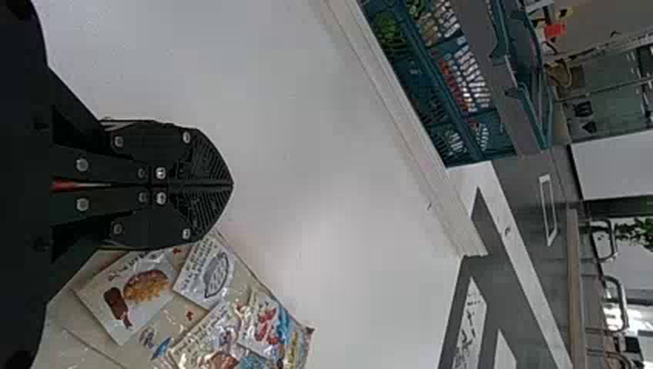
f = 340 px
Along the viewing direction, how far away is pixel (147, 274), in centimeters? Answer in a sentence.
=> Measured from the camera, pixel (147, 274) is 20.5cm away.
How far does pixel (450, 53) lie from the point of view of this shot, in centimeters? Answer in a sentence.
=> Seen from the camera, pixel (450, 53) lies at a depth of 40.0cm.
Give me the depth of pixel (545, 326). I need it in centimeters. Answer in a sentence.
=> The range from the camera to pixel (545, 326) is 421.6cm.
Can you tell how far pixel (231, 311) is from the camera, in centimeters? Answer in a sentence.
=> In camera coordinates, pixel (231, 311) has a depth of 24.6cm.
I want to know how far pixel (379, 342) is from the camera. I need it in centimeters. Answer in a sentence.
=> The distance from the camera to pixel (379, 342) is 37.7cm.
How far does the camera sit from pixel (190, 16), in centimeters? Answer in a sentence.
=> From the lens, pixel (190, 16) is about 26.1cm away.
